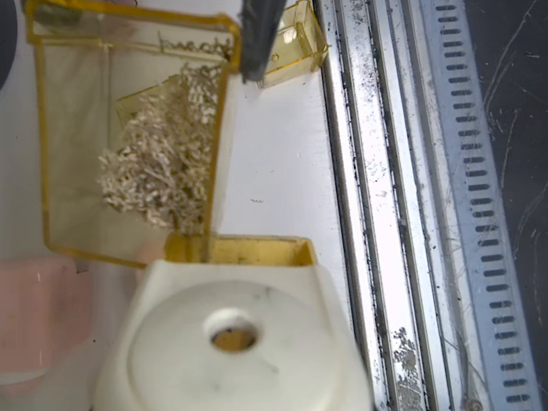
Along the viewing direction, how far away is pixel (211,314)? 6.8cm
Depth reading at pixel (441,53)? 34.7cm
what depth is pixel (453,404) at 32.1cm
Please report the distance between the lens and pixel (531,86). 35.0cm
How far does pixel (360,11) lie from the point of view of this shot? 34.5cm
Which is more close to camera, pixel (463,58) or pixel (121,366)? Pixel (121,366)
